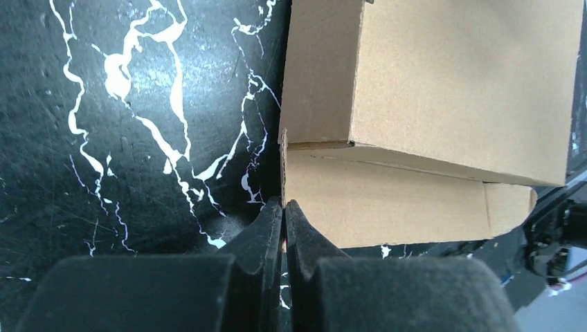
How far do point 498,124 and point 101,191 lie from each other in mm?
233

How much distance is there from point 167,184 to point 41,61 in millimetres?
76

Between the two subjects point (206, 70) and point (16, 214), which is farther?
point (206, 70)

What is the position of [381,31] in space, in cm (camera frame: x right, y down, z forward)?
(4.2, -6.1, 13.3)

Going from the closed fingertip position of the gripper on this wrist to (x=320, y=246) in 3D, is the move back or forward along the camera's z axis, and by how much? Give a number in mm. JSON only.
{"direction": "back", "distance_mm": 63}

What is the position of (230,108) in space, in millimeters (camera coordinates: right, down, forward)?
(-33, -35, 172)

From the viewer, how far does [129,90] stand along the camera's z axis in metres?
0.146

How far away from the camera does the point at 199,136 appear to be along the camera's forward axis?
16.5 centimetres

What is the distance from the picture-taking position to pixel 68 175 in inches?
5.34

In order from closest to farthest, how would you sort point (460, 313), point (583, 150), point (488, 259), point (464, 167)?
point (460, 313) < point (464, 167) < point (488, 259) < point (583, 150)

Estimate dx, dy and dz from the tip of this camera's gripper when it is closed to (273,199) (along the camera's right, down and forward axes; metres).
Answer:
(-0.004, -0.003, -0.009)

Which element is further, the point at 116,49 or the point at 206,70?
the point at 206,70

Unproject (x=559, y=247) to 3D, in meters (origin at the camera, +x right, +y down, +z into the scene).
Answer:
(0.381, 0.110, 0.414)

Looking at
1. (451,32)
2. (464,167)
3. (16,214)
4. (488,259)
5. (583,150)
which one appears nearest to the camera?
(16,214)

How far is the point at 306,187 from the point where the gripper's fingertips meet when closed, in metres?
0.037

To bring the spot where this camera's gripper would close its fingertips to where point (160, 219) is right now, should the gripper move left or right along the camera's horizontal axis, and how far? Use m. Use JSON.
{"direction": "left", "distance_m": 0.065}

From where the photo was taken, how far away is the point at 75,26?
0.435ft

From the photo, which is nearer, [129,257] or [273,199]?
[129,257]

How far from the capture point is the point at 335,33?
139 mm

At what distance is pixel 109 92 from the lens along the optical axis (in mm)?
141

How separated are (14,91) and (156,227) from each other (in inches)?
3.33

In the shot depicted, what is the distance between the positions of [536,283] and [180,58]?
52.3 cm

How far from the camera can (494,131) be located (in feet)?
0.617

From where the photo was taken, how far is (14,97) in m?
0.124

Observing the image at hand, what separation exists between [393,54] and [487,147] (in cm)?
9.8

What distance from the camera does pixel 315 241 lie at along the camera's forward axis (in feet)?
0.297

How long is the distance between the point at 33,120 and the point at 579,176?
0.653 m
